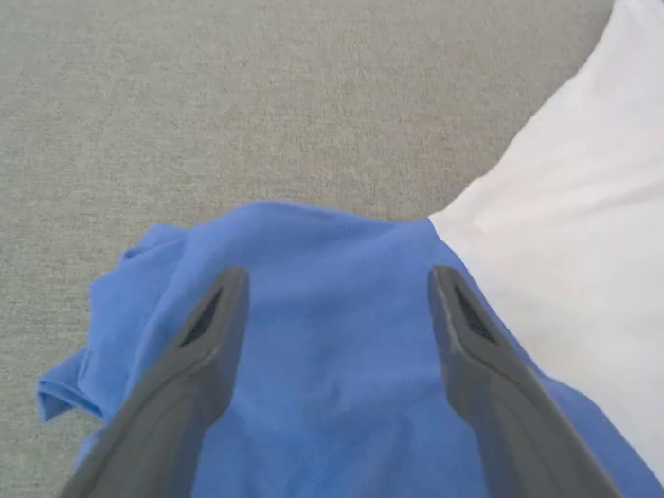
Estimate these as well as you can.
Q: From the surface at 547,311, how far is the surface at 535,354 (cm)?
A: 2.0 cm.
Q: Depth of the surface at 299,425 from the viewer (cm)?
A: 16.5 cm.
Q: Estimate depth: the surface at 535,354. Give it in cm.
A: 19.1 cm.
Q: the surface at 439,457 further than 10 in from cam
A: Nope.
